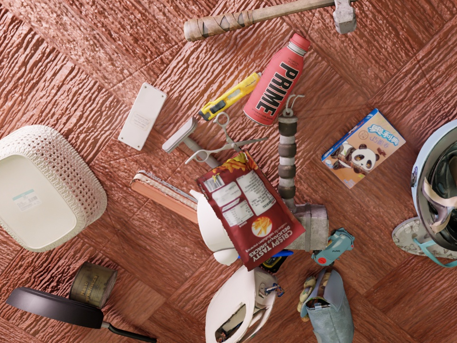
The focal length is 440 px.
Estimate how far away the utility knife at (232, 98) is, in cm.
85.9
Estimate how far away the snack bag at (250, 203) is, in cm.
83.7
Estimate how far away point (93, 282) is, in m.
0.958
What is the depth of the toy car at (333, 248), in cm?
98.5
